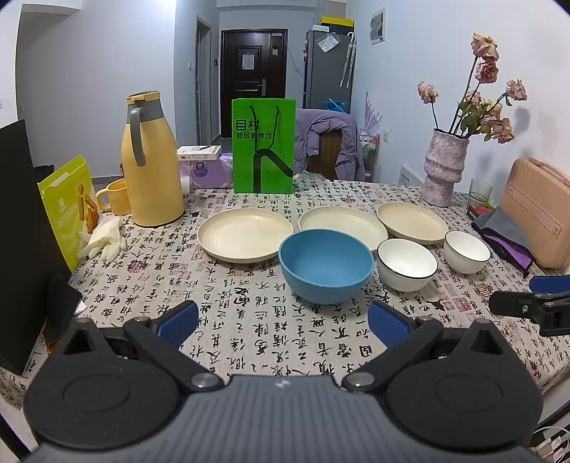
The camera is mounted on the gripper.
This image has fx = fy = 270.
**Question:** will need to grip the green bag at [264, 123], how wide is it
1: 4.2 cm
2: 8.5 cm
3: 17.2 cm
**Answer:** 3

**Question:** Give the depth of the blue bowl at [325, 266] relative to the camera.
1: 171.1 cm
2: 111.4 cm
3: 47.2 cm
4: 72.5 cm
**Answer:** 3

